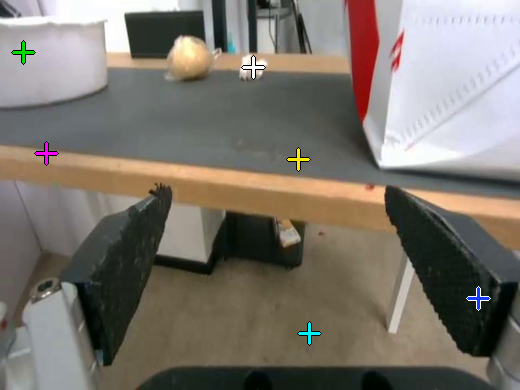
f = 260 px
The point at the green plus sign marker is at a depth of 38.7 cm.
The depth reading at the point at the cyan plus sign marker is 107.9 cm.
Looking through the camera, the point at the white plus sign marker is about 53.4 cm away.
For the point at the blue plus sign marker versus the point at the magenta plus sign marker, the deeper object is the point at the magenta plus sign marker.
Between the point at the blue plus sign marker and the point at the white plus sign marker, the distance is 51.3 cm.
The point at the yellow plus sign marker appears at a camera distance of 27.2 cm.
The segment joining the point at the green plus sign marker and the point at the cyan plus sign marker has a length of 106.3 cm.
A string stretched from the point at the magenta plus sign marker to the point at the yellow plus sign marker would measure 29.4 cm.
